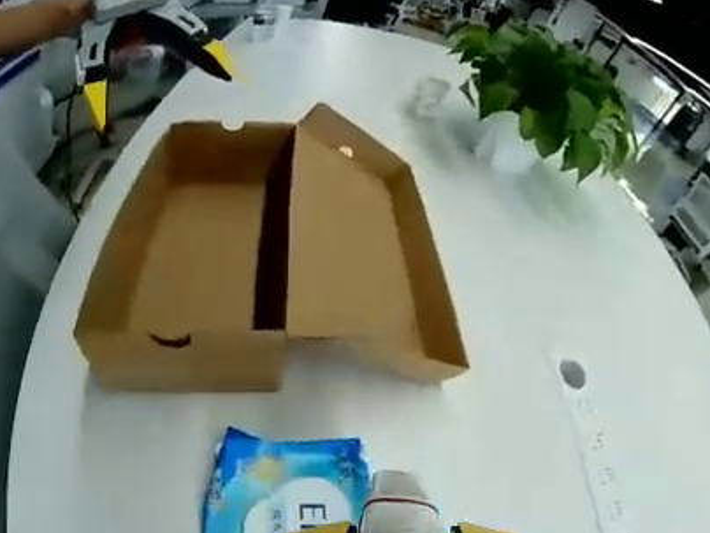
> Say the depth of the point at (373, 139). Reply in plain English.
Roughly 0.452 meters.
> Say the depth of the point at (647, 134). Reply in plain English.
Roughly 4.007 meters.
> Say the depth of the point at (355, 509). Reply in plain English.
Roughly 0.207 meters.
> Say the depth of the point at (415, 116). Reply in plain English.
Roughly 0.740 meters.
> Say the depth of the point at (547, 71). Reply in plain English.
Roughly 0.478 meters.
> Say the depth of the point at (577, 484). Reply in plain English.
Roughly 0.277 meters.
> What's the distance to the point at (420, 44) from the camera position? Reply in plain English.
Looks like 1.378 meters.
